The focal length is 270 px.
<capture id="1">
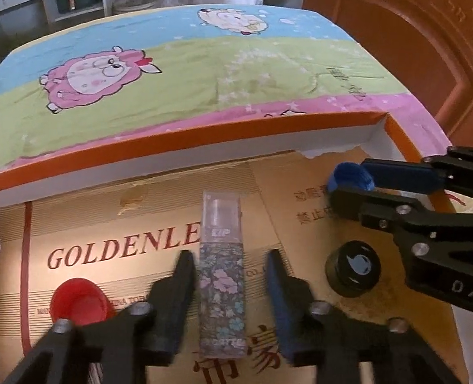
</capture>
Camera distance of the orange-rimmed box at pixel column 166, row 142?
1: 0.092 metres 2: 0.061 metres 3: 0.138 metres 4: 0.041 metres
3
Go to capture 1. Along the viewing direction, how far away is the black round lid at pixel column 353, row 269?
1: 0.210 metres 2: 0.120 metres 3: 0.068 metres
2
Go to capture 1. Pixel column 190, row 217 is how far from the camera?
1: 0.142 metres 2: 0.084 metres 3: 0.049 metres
1
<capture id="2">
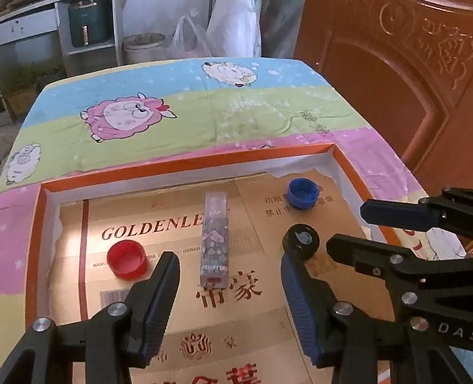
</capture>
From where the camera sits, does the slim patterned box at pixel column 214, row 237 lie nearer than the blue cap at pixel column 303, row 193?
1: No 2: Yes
2
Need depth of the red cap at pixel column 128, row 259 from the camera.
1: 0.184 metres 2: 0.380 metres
1
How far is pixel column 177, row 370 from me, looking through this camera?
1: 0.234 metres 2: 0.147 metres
2
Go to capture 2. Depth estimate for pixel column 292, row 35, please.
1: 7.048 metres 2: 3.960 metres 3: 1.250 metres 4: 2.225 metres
3
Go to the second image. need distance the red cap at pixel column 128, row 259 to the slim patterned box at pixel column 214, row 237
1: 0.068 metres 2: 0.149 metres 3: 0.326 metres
1
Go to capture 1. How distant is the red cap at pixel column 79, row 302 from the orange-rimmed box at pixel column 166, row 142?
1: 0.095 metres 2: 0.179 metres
1
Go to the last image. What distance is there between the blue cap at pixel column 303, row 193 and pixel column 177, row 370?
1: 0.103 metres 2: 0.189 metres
2
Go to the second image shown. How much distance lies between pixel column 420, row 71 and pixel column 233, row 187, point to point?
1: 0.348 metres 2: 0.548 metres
2
